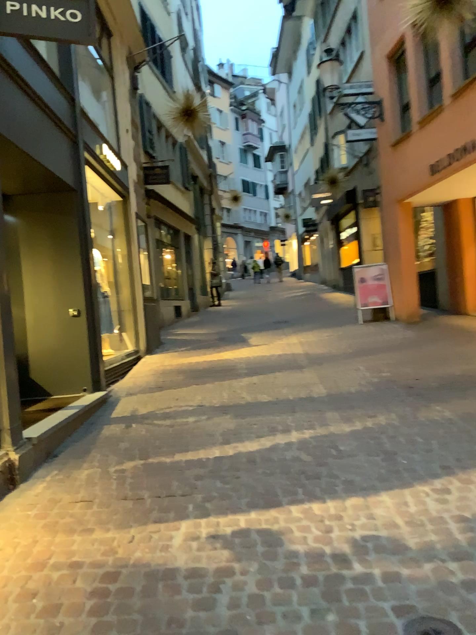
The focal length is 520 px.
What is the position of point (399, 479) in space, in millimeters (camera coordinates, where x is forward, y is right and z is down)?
(3094, 958, 993)

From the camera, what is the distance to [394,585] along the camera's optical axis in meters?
2.10

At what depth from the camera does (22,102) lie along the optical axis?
4.25 metres

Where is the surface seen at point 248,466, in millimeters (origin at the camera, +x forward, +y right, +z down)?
(3502, 74, 1041)

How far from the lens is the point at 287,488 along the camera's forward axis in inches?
122

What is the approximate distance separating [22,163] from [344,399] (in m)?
3.65

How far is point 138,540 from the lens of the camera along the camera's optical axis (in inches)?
102

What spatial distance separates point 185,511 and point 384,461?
52.4 inches

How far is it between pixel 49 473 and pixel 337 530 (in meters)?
2.04

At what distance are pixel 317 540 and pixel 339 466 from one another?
0.94 metres

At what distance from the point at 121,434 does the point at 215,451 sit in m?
0.97

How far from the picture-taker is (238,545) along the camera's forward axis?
8.16 ft

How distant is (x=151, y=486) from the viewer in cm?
326

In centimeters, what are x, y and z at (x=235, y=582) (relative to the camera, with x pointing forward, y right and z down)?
(219, -1, 114)

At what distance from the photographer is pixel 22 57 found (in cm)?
430

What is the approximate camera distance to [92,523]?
111 inches

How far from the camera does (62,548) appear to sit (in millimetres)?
2572
